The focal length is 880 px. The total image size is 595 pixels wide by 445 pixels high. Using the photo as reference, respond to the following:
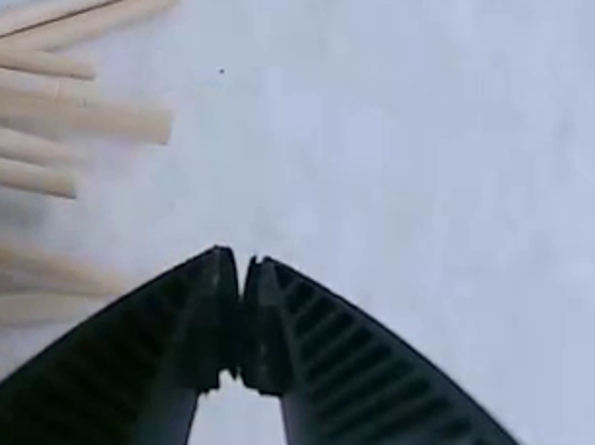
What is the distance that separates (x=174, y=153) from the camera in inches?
7.94

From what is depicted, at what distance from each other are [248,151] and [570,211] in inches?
3.34

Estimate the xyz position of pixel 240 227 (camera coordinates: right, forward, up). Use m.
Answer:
(-0.013, 0.201, -0.001)

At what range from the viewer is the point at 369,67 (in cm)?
22.3

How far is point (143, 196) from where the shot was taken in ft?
0.645

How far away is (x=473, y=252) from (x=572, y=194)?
0.034 metres

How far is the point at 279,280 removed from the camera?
0.129m

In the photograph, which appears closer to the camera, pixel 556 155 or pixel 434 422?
pixel 434 422

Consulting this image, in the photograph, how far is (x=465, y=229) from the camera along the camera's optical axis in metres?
0.217

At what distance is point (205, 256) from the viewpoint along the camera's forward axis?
136 millimetres

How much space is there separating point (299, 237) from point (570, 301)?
70 mm

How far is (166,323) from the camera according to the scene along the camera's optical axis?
119mm

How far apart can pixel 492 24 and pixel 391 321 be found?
8.9 centimetres

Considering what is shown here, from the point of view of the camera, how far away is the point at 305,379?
4.16 inches

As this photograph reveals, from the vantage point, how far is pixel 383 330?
11.6cm

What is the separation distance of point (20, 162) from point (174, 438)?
9.2 cm

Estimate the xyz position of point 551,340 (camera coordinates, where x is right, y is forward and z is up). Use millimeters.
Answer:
(60, 215, -28)

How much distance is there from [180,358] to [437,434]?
34 mm

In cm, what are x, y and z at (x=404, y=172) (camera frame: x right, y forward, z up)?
(2.6, 21.7, 1.2)

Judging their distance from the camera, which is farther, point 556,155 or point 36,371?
point 556,155
